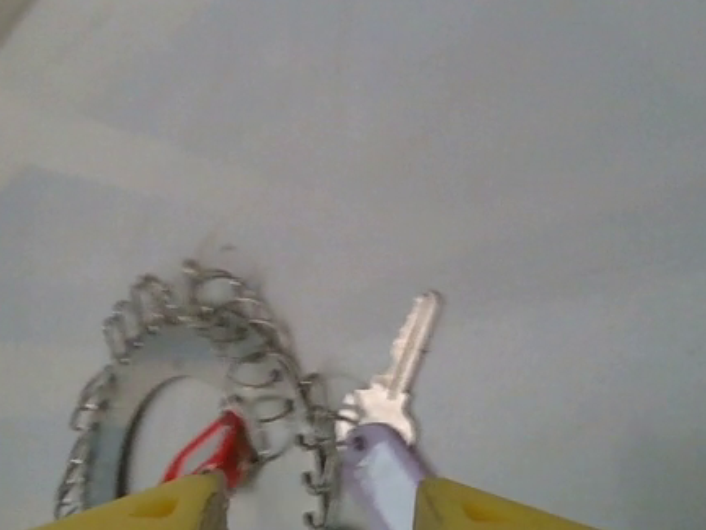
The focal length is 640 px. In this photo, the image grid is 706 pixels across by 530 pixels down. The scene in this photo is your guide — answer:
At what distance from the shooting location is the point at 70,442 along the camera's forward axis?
290 mm

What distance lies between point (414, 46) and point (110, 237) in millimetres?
174

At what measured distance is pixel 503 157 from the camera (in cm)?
16.3

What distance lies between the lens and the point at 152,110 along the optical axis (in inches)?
11.09

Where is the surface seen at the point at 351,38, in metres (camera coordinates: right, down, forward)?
(-0.001, -0.072, 0.204)

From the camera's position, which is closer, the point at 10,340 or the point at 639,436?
the point at 639,436

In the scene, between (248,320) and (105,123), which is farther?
(105,123)

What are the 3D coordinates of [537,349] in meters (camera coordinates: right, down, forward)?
(0.042, 0.020, 0.150)

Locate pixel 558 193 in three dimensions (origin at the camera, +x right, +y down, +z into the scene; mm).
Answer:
(47, -17, 152)

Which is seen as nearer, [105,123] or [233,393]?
[233,393]

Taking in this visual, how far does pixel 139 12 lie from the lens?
303mm

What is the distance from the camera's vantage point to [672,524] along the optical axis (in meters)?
0.127

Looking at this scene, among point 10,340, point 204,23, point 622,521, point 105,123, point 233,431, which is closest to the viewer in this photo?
point 622,521

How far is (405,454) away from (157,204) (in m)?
0.157

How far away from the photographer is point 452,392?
0.163m

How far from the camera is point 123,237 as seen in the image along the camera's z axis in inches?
11.14

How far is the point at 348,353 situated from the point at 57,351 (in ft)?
0.635

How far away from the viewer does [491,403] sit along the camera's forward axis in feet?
0.509

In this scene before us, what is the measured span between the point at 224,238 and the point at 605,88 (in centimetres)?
13.8

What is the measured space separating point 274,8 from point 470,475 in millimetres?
173

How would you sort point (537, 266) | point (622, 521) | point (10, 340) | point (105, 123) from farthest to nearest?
point (10, 340) > point (105, 123) > point (537, 266) > point (622, 521)

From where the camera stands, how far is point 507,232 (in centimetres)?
15.9

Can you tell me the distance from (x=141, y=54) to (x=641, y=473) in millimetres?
268
